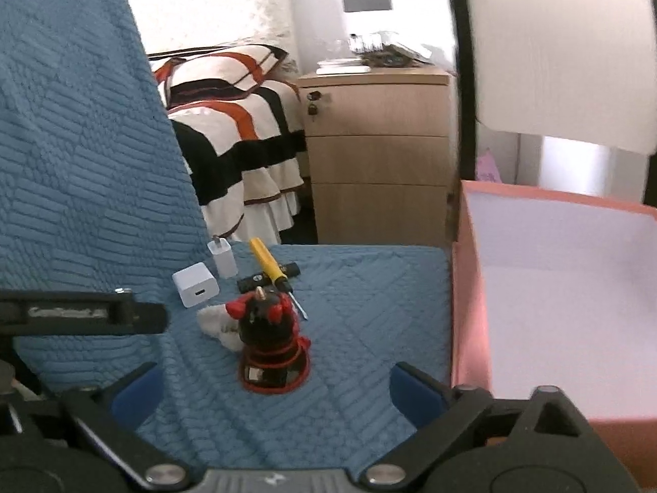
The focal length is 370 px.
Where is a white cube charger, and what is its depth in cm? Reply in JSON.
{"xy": [196, 285], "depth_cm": 46.9}
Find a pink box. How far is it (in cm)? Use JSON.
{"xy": [563, 282], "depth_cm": 37.7}
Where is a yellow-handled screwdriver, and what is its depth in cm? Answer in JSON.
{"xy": [266, 259], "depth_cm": 48.1}
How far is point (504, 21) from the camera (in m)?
0.287
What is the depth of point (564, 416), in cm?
6.6
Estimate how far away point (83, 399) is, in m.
0.079
